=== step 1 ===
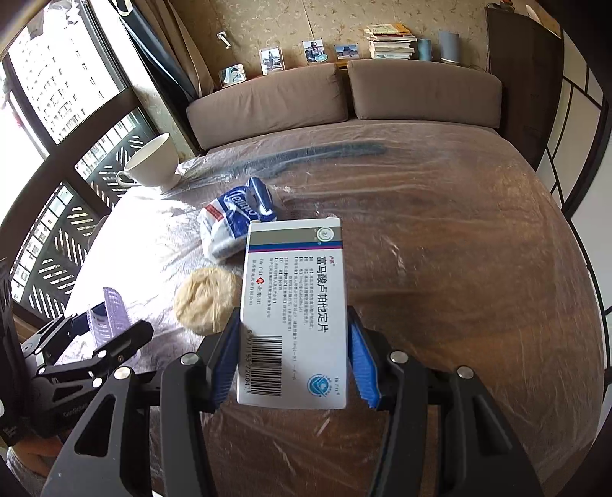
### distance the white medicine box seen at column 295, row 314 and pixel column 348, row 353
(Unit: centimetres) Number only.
3.0

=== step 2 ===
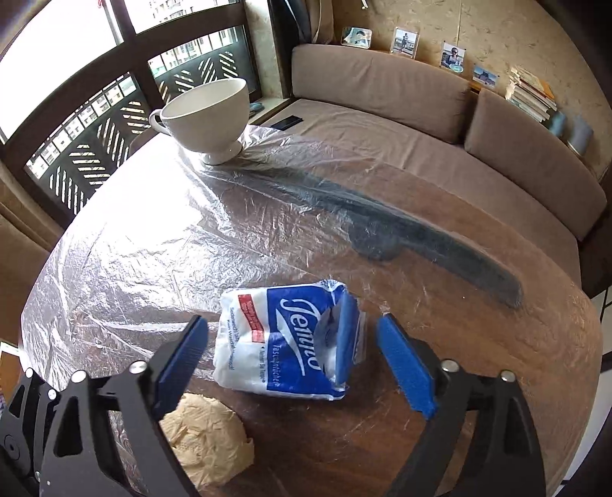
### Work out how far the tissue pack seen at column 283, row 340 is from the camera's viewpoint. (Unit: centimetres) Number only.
11.1

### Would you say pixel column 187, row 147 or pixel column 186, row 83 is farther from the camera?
pixel column 186, row 83

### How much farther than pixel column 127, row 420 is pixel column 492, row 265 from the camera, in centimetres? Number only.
9.8

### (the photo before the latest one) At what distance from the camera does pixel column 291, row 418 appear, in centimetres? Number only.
12.1

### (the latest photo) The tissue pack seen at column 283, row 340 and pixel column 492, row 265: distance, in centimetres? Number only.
17.0

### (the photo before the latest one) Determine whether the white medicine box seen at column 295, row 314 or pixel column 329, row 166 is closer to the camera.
white medicine box seen at column 295, row 314

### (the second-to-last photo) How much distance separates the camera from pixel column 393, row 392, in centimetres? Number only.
6.3

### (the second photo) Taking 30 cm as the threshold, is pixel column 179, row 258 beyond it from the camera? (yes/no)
No

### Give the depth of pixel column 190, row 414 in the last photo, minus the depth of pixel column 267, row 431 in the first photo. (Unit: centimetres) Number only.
-2.4

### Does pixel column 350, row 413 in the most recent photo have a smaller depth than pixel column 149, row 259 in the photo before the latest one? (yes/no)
Yes

